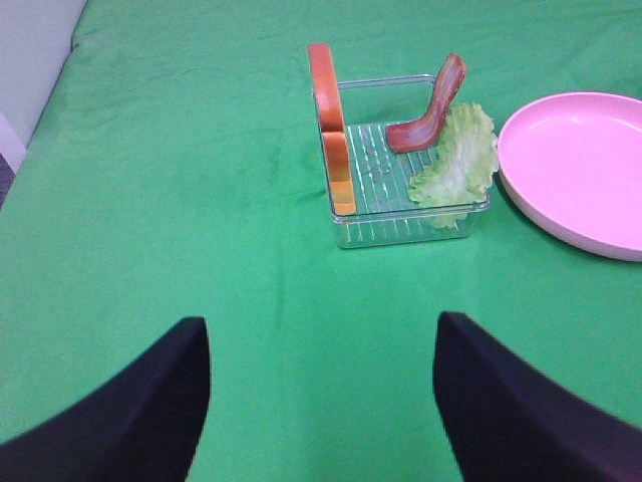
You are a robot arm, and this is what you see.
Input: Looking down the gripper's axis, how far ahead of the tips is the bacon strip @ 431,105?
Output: I'd say 16.8 inches.
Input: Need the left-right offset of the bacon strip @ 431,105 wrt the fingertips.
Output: Approximately 4.9 inches right.
